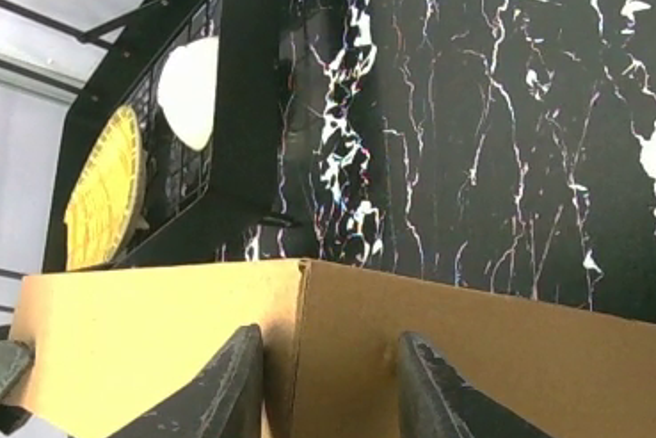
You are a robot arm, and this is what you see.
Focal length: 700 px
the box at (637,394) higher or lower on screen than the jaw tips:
lower
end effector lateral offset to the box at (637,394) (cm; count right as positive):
+9
